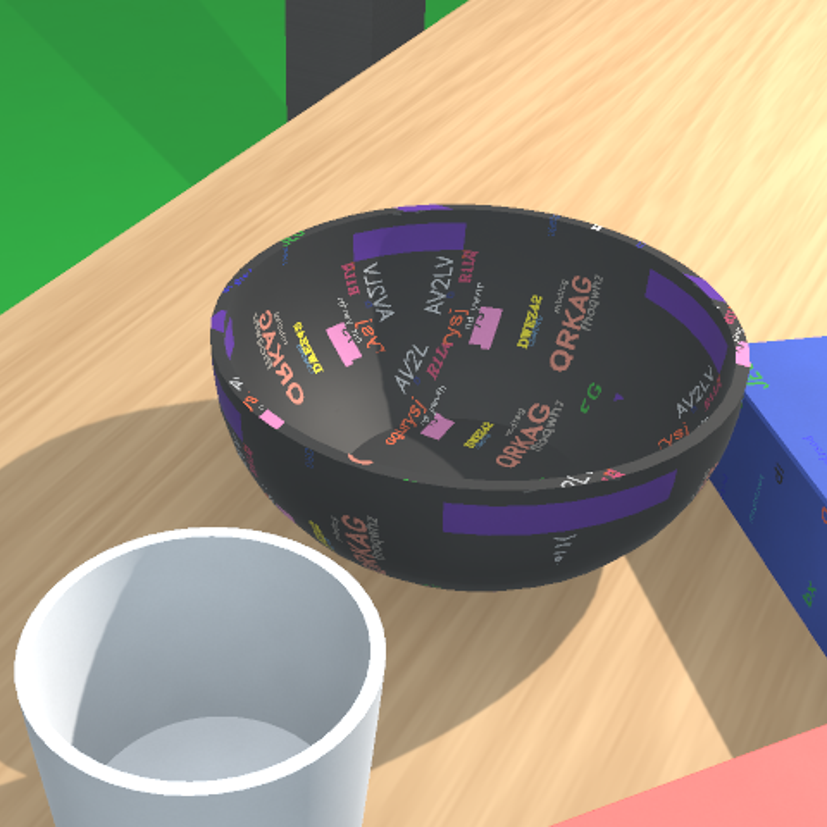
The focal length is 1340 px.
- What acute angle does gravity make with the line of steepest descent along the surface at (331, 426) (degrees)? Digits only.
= 51
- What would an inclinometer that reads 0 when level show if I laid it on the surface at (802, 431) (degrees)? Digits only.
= 0
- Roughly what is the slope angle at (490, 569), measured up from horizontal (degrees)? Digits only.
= 67
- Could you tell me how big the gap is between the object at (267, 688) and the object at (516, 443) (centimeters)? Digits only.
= 3
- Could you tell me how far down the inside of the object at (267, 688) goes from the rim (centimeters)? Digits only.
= 5
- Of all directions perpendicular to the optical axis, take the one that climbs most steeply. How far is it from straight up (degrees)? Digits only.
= 35
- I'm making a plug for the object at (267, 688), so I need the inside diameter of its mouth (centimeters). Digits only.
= 7
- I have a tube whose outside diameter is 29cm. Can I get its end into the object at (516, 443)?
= nope
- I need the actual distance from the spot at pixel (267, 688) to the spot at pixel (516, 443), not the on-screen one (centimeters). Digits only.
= 14
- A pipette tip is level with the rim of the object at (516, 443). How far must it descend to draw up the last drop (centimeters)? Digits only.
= 6
